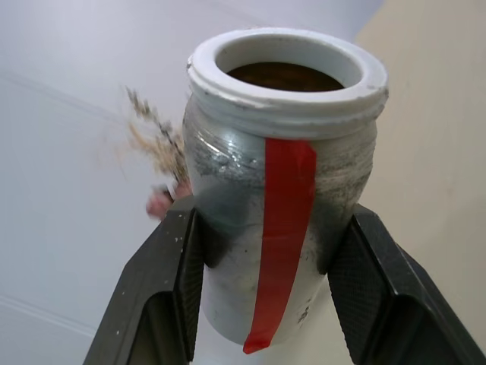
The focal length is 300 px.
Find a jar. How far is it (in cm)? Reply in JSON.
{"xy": [235, 115], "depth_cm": 5.6}
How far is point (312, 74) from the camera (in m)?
0.074
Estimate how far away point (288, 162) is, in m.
0.057
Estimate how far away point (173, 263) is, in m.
0.063
